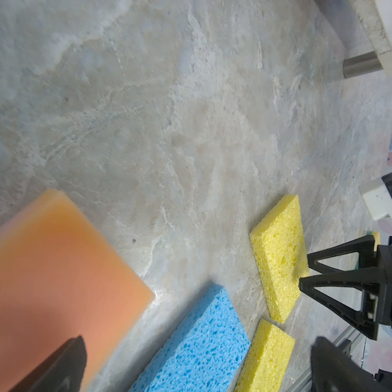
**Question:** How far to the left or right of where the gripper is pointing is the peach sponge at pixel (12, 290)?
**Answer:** Lining my fingers up with the peach sponge at pixel (12, 290) takes a sideways move of 6.7 cm to the left.

